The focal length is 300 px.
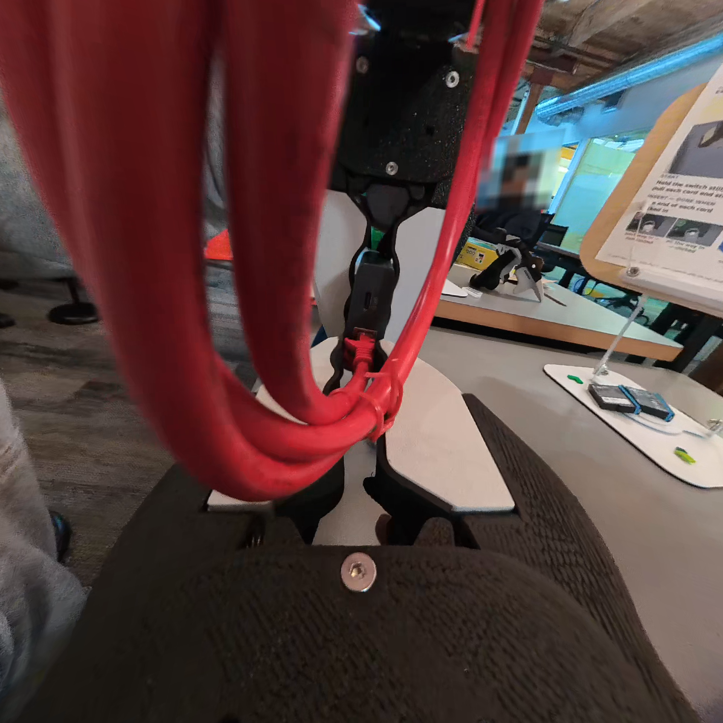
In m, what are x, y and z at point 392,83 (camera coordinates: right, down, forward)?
(0.014, -0.124, 0.135)

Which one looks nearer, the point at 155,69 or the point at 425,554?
the point at 155,69

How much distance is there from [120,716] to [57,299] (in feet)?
7.997

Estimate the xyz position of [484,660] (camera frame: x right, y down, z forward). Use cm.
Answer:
(1.7, 4.0, 4.1)

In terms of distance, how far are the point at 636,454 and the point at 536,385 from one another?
12.8 centimetres

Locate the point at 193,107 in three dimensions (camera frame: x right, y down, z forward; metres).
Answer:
(-0.016, -0.025, 0.030)

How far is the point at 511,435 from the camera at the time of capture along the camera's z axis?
0.262 ft

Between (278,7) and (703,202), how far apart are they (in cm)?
52.4

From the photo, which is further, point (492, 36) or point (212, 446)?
point (492, 36)

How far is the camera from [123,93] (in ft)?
0.089

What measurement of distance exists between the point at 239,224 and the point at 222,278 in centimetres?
288.1

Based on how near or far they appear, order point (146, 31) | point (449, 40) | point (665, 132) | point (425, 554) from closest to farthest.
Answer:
point (146, 31), point (425, 554), point (449, 40), point (665, 132)

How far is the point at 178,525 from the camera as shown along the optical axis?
6.0 centimetres

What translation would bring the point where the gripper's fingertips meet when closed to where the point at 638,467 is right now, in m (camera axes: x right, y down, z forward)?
(0.288, 0.118, 0.171)

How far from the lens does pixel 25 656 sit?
0.112 metres

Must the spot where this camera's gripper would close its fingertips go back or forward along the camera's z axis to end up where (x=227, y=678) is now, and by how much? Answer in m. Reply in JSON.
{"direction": "back", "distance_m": 0.105}

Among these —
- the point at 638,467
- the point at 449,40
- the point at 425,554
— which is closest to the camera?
the point at 425,554

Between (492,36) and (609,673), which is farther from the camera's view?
(492,36)

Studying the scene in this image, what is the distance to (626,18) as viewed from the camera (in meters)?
3.773

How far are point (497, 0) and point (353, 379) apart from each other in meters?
0.096

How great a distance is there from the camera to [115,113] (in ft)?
0.090

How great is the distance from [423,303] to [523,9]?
6.7 centimetres

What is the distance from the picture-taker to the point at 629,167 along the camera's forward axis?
38.8cm

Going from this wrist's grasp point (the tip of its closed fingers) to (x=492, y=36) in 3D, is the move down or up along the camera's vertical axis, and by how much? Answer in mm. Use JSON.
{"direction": "up", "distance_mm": 64}

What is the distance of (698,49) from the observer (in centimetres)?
324.3

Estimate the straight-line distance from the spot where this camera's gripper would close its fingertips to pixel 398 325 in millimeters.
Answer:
40

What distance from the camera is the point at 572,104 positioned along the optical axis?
489.0cm
